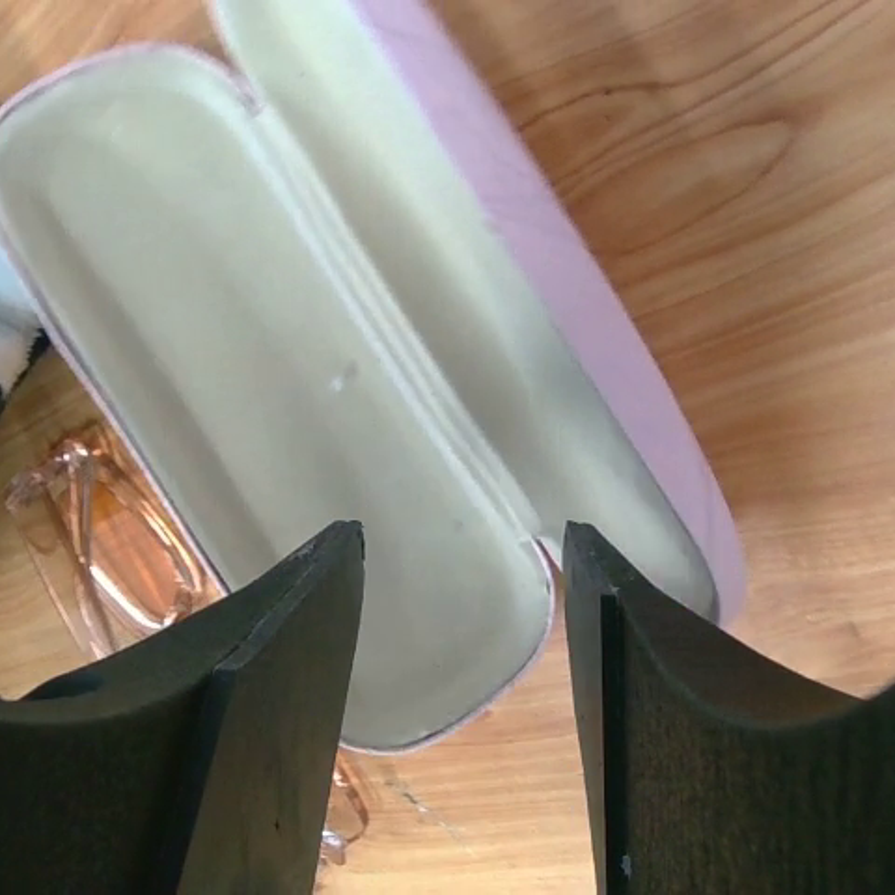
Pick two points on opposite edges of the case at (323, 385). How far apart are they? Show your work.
True size ≈ 10.4 cm
Opposite edges: (154, 489), (574, 232)
Size in pixels = √((574 − 154)² + (489 − 232)²) = 492 px
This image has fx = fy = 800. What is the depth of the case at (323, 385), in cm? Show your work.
Distance = focal length × true size / size in pixels = 800 × 10.4 / 492 = 16.9 cm
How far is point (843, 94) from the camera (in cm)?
13.5
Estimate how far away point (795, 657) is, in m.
0.168
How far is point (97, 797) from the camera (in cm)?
5.1
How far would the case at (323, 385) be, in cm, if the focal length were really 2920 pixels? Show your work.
Distance = focal length × true size / size in pixels = 2920 × 10.4 / 492 = 61.7 cm
